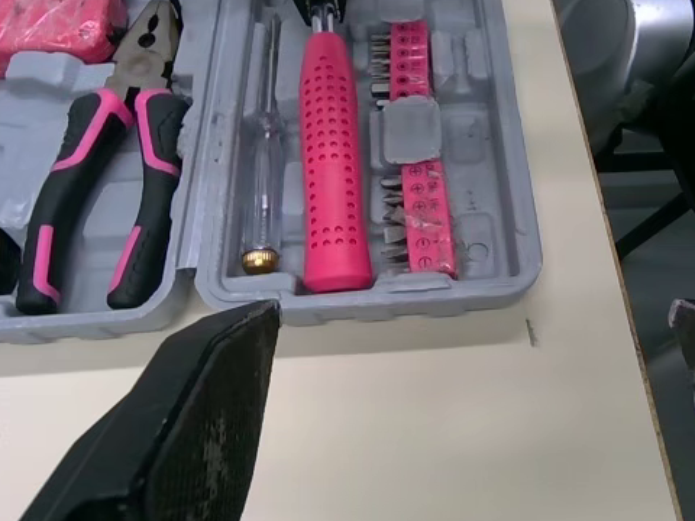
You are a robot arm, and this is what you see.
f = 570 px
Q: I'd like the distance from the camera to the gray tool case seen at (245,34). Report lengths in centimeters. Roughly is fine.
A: 25 centimeters from the camera.
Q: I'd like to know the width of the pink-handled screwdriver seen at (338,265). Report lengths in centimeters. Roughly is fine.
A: I'd estimate 2 centimeters.
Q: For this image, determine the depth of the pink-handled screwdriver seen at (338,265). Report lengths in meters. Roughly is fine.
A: Somewhere near 0.19 meters.
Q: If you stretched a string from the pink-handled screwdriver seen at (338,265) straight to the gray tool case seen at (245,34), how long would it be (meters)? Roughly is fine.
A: 0.12 meters
